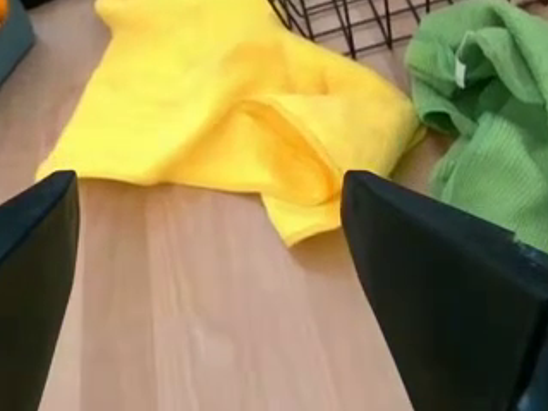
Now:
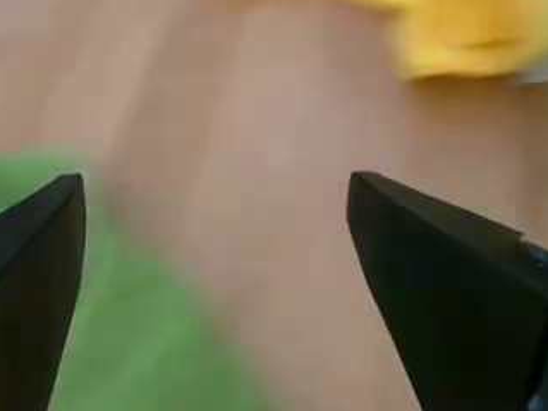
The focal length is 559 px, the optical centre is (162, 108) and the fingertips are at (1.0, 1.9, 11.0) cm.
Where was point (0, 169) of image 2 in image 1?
out of view
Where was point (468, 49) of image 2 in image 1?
[321, 204]
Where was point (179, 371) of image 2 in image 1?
out of view
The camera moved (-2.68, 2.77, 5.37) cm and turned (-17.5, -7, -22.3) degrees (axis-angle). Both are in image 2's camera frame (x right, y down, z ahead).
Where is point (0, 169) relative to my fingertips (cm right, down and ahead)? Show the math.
In image 1: out of view, so can't triangulate
Depth by eye: about 29.4 cm
Right of the camera = (x - centre x) * depth / focal length = (0 - 162) * 29.4 / 559 = -8.5 cm
Down from the camera = (y - centre y) * depth / focal length = (169 - 108) * 29.4 / 559 = 3.2 cm
Offset = (right, down, depth) - fingertips = (-8.5, 3.2, 29.4) - (1.0, 1.9, 11.0) = (-9.5, 1.3, 18.4) cm
Between the fingers? no
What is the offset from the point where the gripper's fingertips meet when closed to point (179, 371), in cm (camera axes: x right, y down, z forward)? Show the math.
In image 1: out of view, so can't triangulate
Depth by eye: about 22.2 cm
Right of the camera = (x - centre x) * depth / focal length = (179 - 162) * 22.2 / 559 = 0.7 cm
Down from the camera = (y - centre y) * depth / focal length = (371 - 108) * 22.2 / 559 = 10.4 cm
Offset = (right, down, depth) - fingertips = (0.7, 10.4, 22.2) - (1.0, 1.9, 11.0) = (-0.3, 8.5, 11.2) cm
Between the fingers? no
